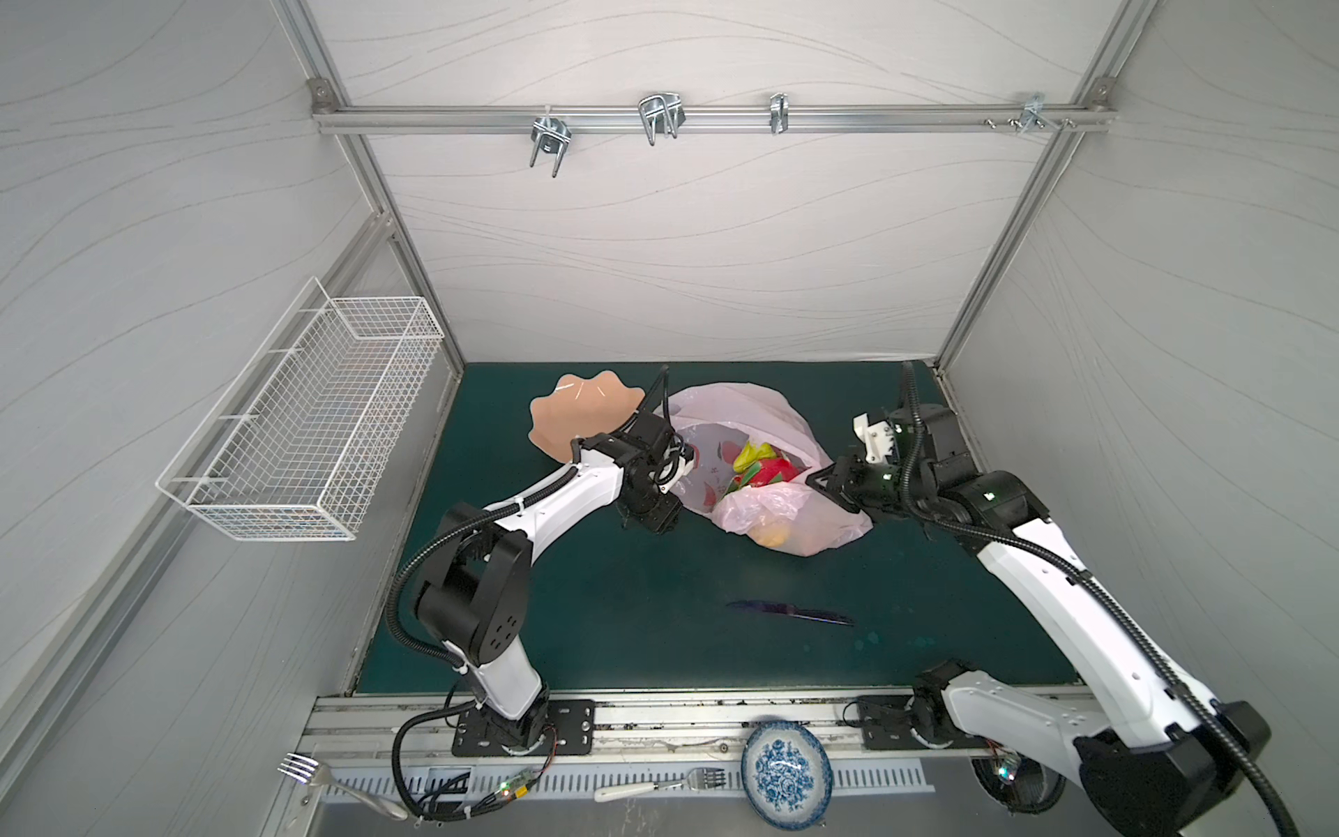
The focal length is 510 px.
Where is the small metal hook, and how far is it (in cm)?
(779, 116), 80.9 cm
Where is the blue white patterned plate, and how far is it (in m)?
(786, 772), 0.709 m
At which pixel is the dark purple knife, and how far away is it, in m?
(805, 613), 0.872 m
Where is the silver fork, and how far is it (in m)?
(300, 766), 0.704 m
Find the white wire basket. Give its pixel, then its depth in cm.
(294, 447), 69.3 cm
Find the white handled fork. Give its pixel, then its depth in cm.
(697, 778), 71.4 cm
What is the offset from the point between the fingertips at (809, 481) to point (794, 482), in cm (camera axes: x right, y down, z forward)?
-1.9, 0.2, 1.0
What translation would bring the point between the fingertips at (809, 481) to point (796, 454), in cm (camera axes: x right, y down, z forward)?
-1.4, -3.8, 2.0
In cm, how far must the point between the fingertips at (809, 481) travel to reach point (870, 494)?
12.0
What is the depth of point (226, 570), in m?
0.623
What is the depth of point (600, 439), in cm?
67.2
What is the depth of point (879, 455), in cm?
67.9
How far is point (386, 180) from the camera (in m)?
0.924
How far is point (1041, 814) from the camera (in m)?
0.687
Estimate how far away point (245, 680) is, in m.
0.651
